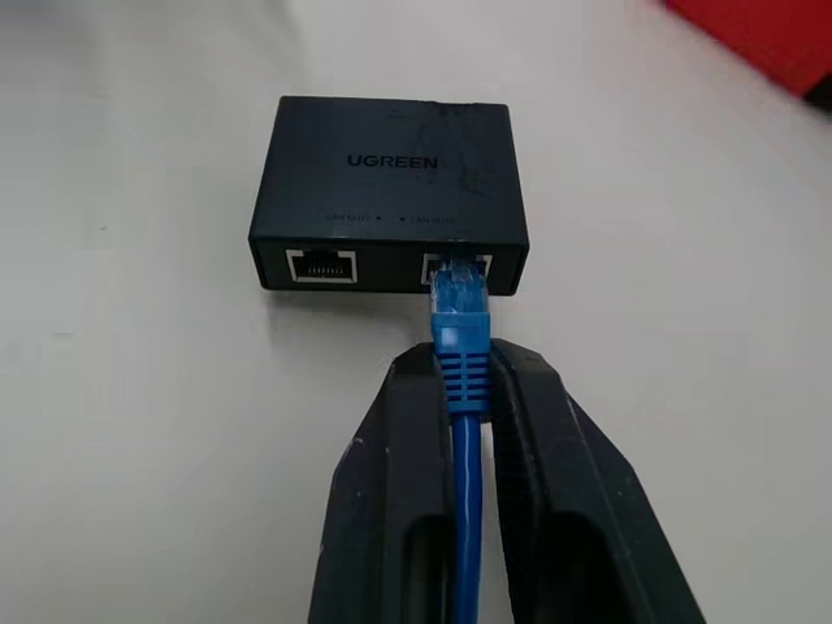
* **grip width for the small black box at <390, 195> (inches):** 2.2
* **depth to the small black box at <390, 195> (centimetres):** 10.7
